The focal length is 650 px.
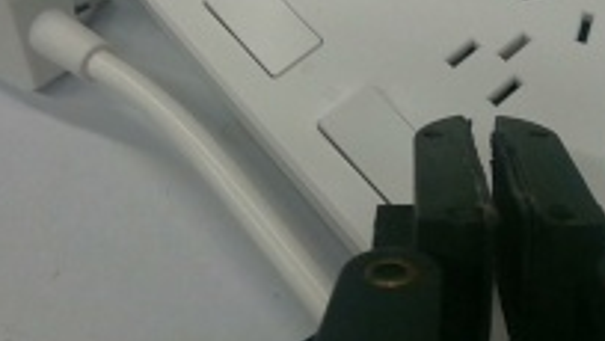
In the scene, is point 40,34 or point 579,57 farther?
point 40,34

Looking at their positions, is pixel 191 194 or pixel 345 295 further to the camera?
pixel 191 194

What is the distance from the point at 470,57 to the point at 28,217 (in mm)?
112

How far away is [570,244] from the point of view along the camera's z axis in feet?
0.228

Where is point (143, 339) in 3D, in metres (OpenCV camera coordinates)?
(-0.033, 0.036, 0.150)

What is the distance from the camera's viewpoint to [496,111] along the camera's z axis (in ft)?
0.410

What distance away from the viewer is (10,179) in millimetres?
175

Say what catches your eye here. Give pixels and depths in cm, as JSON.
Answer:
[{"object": "switch", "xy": [369, 134], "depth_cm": 12.9}]

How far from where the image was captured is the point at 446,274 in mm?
75

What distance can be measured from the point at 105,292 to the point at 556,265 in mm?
114

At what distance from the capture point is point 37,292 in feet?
0.528

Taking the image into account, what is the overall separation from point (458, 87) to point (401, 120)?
14 mm

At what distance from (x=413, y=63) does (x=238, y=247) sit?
0.190ft

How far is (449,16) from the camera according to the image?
0.448ft

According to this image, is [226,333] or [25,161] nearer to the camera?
[226,333]

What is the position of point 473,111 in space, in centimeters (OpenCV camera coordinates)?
(3.5, -1.2, 12.6)

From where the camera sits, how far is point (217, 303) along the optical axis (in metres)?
0.149

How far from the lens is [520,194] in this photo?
0.250ft
